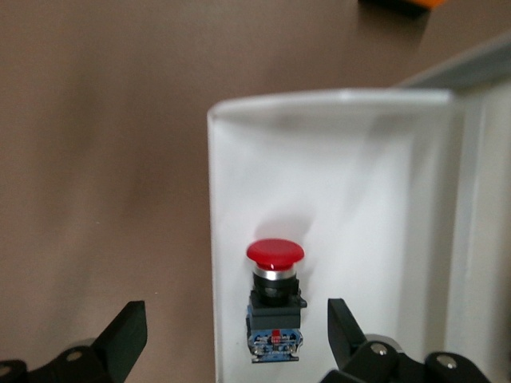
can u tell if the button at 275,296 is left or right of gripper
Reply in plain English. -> Hmm, right.
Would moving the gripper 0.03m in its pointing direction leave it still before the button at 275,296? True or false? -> true
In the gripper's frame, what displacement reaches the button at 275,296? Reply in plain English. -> Go 0.025m right, 0.023m down and 0.059m forward.
